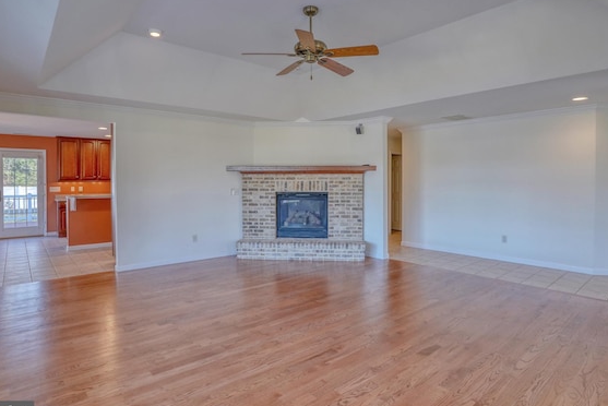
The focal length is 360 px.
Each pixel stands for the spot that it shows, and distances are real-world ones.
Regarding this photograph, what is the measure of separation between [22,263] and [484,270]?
727 centimetres

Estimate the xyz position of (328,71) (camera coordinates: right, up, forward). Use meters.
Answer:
(0.36, 1.95, 5.34)

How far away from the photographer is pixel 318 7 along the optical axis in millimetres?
3484

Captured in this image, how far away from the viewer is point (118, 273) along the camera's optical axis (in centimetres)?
530

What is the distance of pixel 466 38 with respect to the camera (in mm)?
3880

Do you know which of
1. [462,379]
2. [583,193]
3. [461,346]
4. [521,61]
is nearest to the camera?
[462,379]

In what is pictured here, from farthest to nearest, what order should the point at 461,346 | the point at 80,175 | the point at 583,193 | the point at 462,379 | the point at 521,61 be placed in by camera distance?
1. the point at 80,175
2. the point at 583,193
3. the point at 521,61
4. the point at 461,346
5. the point at 462,379

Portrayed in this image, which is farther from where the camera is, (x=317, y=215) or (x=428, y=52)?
(x=317, y=215)

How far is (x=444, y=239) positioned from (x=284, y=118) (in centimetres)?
371

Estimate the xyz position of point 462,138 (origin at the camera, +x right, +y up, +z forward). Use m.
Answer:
(2.84, 1.17, 6.48)

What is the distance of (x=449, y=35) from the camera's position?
395cm

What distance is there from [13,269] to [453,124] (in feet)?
24.9

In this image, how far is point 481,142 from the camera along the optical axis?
6224 mm

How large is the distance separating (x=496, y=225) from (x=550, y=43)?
11.0ft

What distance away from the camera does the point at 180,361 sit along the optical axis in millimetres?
2755

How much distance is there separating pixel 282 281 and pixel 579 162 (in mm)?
4545

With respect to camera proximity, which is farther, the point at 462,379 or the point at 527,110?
the point at 527,110

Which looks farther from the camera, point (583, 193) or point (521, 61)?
point (583, 193)

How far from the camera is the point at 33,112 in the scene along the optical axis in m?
4.70

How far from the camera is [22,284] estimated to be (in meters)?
4.82

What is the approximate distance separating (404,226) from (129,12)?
603 cm

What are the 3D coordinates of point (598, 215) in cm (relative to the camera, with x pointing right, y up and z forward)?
(416, -17, 511)

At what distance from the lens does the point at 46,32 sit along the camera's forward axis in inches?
103
